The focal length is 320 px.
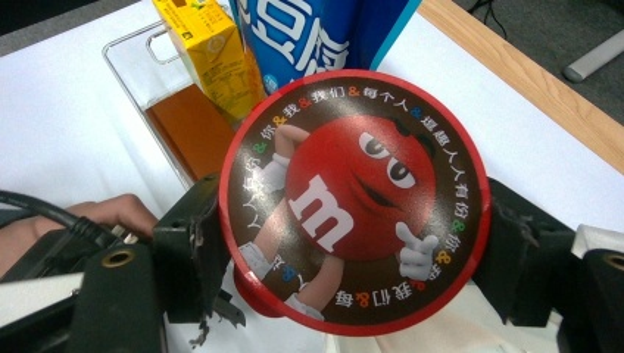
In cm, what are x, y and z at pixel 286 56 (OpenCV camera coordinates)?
(-1.5, -7.2, 19.2)

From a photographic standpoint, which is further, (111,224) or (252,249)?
(111,224)

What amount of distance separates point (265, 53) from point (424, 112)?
145 mm

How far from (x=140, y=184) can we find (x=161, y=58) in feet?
0.402

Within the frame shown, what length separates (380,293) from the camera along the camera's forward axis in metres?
0.075

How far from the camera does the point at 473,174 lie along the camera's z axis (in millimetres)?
80

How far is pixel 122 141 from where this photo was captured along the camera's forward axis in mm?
317

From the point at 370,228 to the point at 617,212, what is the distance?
0.343 metres

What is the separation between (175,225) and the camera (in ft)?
0.231

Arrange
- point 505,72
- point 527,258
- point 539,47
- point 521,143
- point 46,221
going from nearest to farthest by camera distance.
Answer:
point 527,258 → point 46,221 → point 521,143 → point 505,72 → point 539,47

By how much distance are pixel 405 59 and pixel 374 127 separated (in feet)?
1.060

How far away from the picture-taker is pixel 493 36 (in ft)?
1.351

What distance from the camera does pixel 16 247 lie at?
19.3 centimetres

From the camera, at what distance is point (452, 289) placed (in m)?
0.075

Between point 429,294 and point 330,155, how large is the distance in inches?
1.61

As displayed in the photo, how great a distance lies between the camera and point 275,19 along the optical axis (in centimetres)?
18.2

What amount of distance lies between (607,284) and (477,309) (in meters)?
0.217

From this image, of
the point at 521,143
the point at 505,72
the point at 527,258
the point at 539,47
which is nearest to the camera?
the point at 527,258

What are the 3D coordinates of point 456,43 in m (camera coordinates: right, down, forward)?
(0.185, -0.169, 0.405)

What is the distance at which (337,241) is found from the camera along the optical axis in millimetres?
78

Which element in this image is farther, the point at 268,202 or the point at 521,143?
the point at 521,143

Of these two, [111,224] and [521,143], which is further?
[521,143]

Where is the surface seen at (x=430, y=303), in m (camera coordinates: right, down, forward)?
(0.028, 0.030, 0.074)
